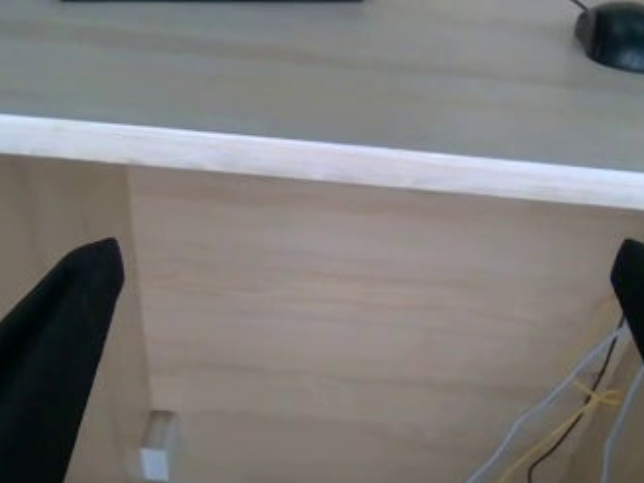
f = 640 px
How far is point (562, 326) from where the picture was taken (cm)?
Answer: 90.1
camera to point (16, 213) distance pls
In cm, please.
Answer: 47.9
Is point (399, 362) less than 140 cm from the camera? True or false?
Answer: True.
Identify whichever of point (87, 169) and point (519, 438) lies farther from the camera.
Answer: point (519, 438)
